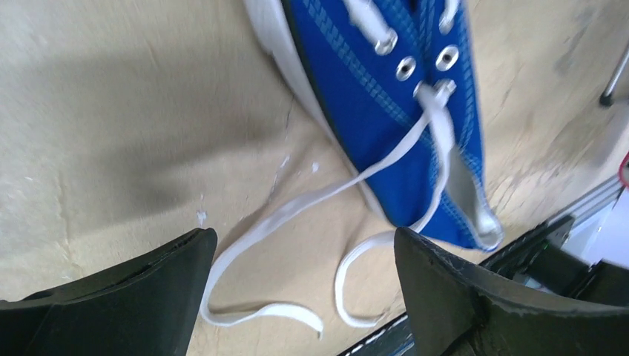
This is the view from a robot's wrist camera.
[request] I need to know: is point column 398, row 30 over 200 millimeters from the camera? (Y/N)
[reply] N.
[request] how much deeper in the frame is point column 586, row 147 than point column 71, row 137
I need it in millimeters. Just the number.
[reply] 299
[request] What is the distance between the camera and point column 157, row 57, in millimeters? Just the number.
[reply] 126
